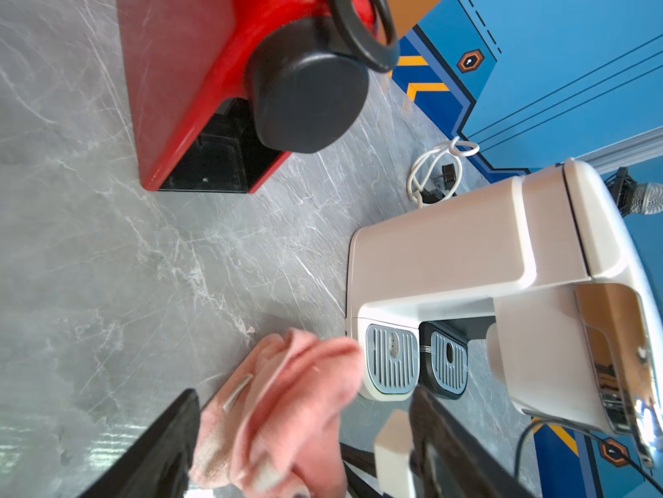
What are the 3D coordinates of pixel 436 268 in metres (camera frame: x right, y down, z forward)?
(0.101, 0.018, 0.283)

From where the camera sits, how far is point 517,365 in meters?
0.230

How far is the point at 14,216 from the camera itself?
6.43 inches

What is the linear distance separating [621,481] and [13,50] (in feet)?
3.497

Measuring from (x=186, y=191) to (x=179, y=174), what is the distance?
15 mm

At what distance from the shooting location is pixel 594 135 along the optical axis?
0.723m

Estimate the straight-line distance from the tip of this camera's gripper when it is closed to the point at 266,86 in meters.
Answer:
0.119

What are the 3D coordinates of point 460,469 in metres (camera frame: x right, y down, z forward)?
(0.030, 0.049, 0.070)

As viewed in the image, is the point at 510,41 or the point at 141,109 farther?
the point at 510,41

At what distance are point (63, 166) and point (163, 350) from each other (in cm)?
14.8

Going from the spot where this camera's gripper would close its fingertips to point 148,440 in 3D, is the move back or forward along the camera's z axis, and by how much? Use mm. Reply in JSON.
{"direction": "back", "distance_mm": 28}

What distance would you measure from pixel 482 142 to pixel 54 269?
878 millimetres

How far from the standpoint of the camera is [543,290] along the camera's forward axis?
0.751 ft

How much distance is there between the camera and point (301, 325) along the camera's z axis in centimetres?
29.7

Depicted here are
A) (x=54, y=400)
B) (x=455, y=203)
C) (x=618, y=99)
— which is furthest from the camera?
(x=618, y=99)

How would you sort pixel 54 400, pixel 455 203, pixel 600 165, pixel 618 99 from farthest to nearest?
pixel 600 165 > pixel 618 99 > pixel 455 203 > pixel 54 400

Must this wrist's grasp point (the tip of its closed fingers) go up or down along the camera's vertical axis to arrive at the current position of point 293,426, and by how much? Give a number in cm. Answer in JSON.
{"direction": "down", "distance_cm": 6.4}

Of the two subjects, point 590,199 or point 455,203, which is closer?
point 590,199

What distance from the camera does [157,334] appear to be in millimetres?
205

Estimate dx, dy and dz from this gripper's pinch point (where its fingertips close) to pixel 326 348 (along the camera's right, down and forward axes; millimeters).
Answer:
(4, 27, 133)

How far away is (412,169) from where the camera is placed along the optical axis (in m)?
0.529

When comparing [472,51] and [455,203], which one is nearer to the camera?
[455,203]

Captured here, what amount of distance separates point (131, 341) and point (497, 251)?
0.975 ft

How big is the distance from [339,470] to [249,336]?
0.407ft

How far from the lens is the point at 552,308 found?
8.75 inches

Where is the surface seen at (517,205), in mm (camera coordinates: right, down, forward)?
(154, -35, 248)

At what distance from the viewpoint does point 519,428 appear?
595mm
